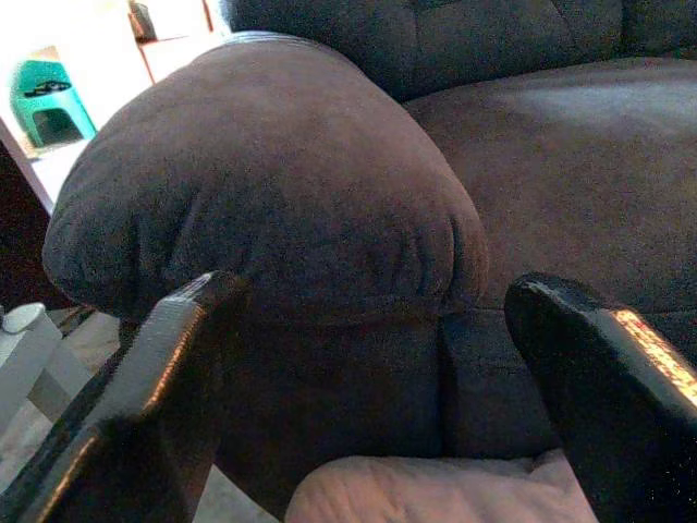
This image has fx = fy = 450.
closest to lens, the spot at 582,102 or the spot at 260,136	The spot at 260,136.
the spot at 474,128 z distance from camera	20.4 in.
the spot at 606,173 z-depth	15.5 in.
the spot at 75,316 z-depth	41.7 in.
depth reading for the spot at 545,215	14.5 in.
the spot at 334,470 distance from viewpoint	13.4 in.
